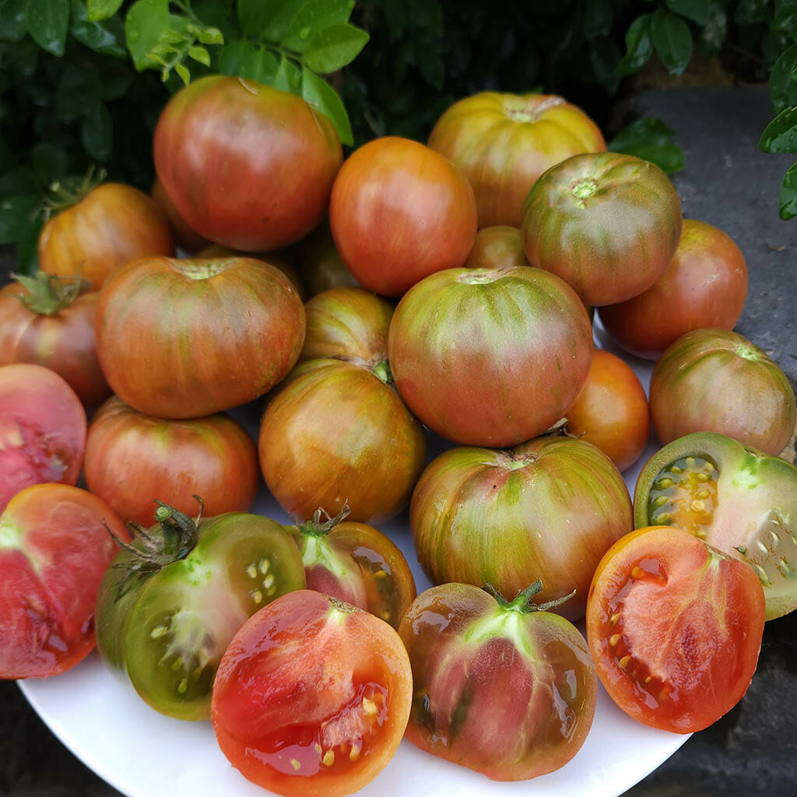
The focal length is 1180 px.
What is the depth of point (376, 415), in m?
0.48
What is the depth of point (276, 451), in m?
0.48
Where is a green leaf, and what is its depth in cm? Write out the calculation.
Location: (326, 103)
Edges: (302, 67), (352, 142)
Span in pixels = sqrt((352 - 302)^2 + (142 - 67)^2) = 90 px
Actual span: about 4.1 cm
Depth = focal length * actual span / span in pixels = 1180 * 4.1 / 90 = 53.8 cm
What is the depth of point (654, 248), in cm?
49.0
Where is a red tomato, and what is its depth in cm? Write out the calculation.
Location: (674, 628)
Edges: (652, 526), (696, 730)
Span in pixels = sqrt((696 - 652)^2 + (730 - 526)^2) = 209 px
Actual span: about 7.4 cm
Depth = focal length * actual span / span in pixels = 1180 * 7.4 / 209 = 41.8 cm
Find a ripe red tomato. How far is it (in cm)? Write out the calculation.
Location: (196, 334)
Edges: (97, 343), (303, 323)
Span in pixels = sqrt((303 - 97)^2 + (343 - 323)^2) = 207 px
Actual span: about 8.2 cm
Depth = focal length * actual span / span in pixels = 1180 * 8.2 / 207 = 46.7 cm
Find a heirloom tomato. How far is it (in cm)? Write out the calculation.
Location: (520, 517)
Edges: (409, 522), (631, 512)
Span in pixels = sqrt((631 - 409)^2 + (522 - 512)^2) = 222 px
Actual span: about 8.4 cm
Depth = focal length * actual span / span in pixels = 1180 * 8.4 / 222 = 44.6 cm
